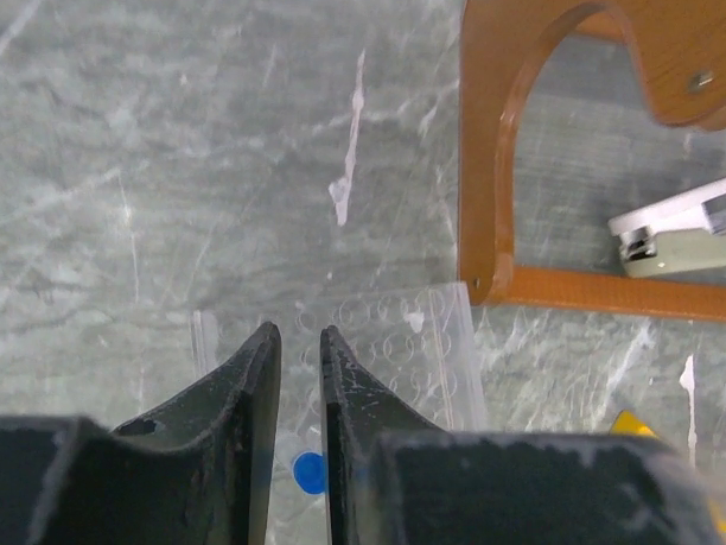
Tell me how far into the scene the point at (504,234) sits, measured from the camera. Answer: Approximately 26.1cm
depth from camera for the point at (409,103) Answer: Approximately 30.3cm
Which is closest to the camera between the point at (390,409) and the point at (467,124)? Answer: The point at (390,409)
